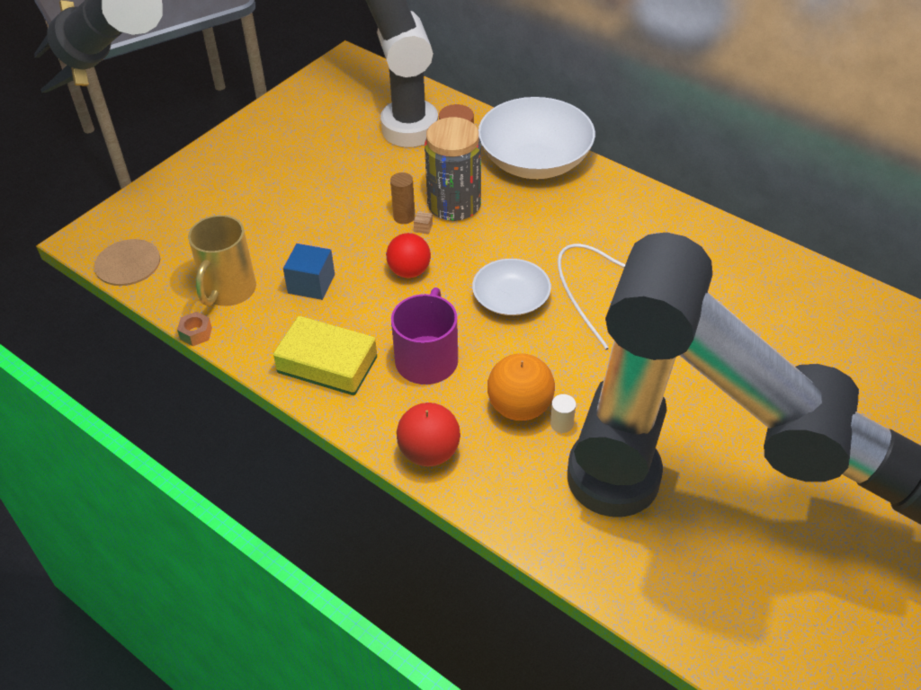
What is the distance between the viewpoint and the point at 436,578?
1940 millimetres

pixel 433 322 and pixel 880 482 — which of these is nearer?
pixel 880 482

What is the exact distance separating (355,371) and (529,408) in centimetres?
22.4

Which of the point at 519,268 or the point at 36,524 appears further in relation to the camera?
the point at 36,524

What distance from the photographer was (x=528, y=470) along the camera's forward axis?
4.104ft

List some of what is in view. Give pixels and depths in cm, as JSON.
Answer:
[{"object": "cube", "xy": [308, 271], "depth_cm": 140.6}, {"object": "mug", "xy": [224, 267], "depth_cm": 138.4}]

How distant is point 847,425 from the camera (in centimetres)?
104.5

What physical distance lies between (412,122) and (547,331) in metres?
0.456

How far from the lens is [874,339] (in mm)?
1380

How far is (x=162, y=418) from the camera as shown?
2.196 m

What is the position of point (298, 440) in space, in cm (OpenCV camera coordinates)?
(-33.3, 19.6, 215.3)

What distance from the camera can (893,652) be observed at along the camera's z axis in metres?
1.093

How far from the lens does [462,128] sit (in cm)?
147.2

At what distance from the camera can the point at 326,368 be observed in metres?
1.310

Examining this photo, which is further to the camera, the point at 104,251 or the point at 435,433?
the point at 104,251

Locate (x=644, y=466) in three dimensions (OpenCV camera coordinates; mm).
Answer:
(197, 131, 1126)

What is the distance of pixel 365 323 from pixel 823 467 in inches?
24.67

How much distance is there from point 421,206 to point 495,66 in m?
0.453
